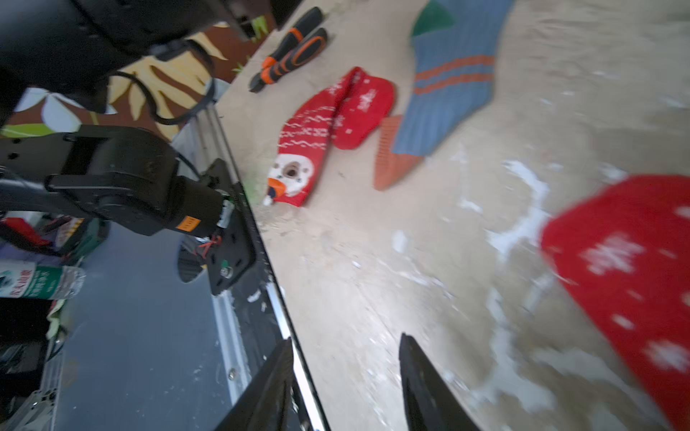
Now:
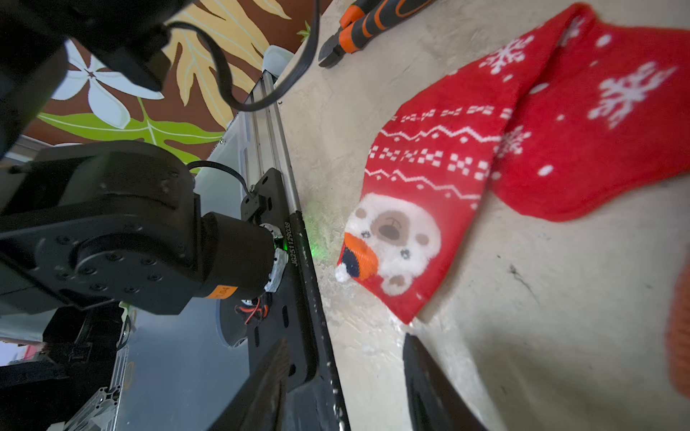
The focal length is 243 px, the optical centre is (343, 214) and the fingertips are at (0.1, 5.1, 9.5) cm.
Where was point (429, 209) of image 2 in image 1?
[307, 155]
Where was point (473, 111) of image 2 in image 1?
[321, 109]
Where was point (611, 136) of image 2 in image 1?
[364, 114]
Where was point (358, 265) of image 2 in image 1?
[276, 192]
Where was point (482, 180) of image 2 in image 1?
[326, 137]
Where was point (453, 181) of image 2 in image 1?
[315, 140]
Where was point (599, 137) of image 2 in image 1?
[362, 115]
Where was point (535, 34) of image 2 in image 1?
[344, 78]
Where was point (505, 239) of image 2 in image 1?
[337, 162]
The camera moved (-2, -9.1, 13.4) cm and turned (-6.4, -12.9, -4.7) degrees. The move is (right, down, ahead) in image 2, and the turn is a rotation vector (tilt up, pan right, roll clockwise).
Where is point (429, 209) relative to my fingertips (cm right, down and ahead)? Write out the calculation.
In image 1: (307, 155)
Lens distortion: small, but non-square pixels can throw off triangulation
Depth by eye ~ 13.6 cm
Right of the camera = (x - centre x) * depth / focal length = (429 - 343) * 13.6 / 243 = 4.8 cm
Down from the camera = (y - centre y) * depth / focal length = (209 - 214) * 13.6 / 243 = -0.3 cm
Offset = (right, down, depth) - fingertips = (4.8, -0.3, 13.6) - (0.1, 5.1, 9.5) = (4.7, -5.4, 4.1) cm
Between the fingers? no
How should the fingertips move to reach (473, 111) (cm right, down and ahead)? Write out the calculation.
In image 1: (321, 109)
Lens distortion: small
Without the rotation = (321, 109) rotated by (6.4, 12.9, 4.7) degrees = (387, 75)
Disparity in x = 387 - 473 = -86 px
Pixels from centre = 387 - 343 = 44 px
Depth = (focal length * move right - pixels from centre * move ahead) / disparity = (243 * (-2) - 44 * 13.4) / (-86) = (-486 - 589.6) / (-86) = -1075.6 / (-86) = 12.5 cm
Right of the camera ~ 6.7 cm
Down from the camera ~ -5.0 cm
Offset = (right, down, depth) - fingertips = (6.7, -5.0, 12.5) - (0.1, 5.1, 9.5) = (6.6, -10.1, 3.0) cm
Between the fingers? no
